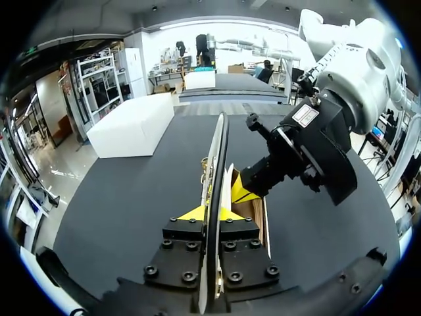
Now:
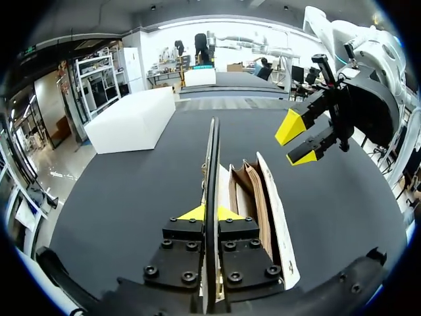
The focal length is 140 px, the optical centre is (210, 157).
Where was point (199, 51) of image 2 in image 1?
[200, 52]
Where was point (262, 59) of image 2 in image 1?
[264, 60]
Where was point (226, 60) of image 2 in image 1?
[227, 61]
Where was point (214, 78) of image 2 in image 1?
[213, 80]
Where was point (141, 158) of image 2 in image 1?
[141, 164]
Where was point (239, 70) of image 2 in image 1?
[240, 71]
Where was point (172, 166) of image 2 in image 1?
[169, 172]
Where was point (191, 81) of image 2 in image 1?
[191, 84]
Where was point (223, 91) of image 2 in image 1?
[222, 95]
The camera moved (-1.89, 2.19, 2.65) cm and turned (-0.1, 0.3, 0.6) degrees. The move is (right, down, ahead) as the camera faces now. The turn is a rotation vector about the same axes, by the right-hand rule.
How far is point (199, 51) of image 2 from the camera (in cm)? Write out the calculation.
Match in image 1: (200, 52)
Lens distortion: too large to triangulate
Depth ≈ 345.1 cm
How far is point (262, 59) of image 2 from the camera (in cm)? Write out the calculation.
Match in image 1: (264, 60)
Lens distortion: too large to triangulate
Depth ≈ 336.2 cm
